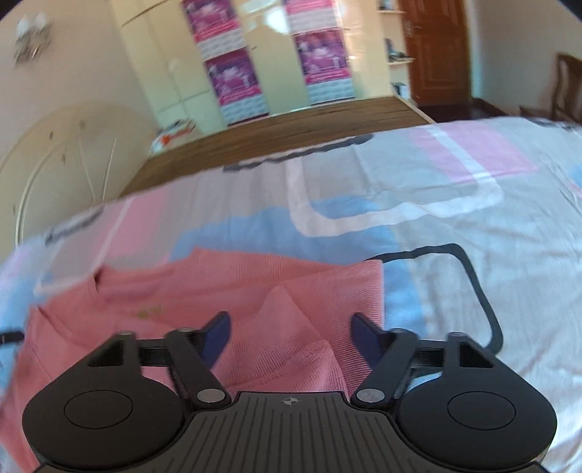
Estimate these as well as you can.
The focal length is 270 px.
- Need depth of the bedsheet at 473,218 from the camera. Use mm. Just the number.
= 218
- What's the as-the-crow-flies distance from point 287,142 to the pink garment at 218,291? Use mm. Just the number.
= 1244
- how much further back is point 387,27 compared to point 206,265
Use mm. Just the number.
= 1512
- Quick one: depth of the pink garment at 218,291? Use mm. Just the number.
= 234
